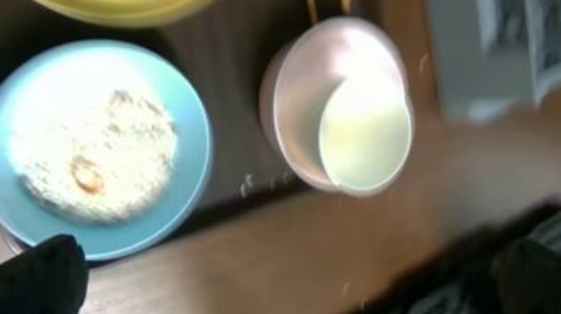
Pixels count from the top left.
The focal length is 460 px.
(1) If x were measured rightward from the left edge, which of the rice at pixel (92, 154) and the image centre would have the higher x, the object or the centre?
Solution: the centre
(2) Pushing the rice at pixel (92, 154) from its right side in the image, would it travel toward the edge or the middle of the photo?
Solution: the edge
